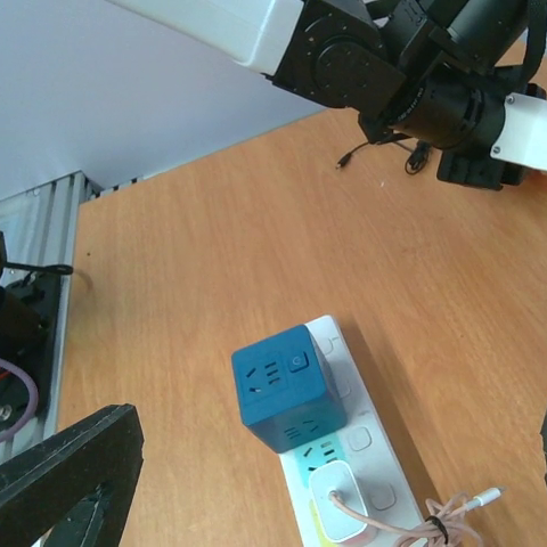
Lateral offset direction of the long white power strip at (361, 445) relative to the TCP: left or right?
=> right
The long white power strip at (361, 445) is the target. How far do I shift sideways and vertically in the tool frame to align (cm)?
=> right: 1.5, down: 17.9
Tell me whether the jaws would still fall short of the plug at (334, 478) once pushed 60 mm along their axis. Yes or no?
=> yes
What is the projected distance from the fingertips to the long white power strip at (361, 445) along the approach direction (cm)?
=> 16.2
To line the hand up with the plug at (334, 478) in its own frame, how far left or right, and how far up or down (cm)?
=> left: 0.4, down: 15.7
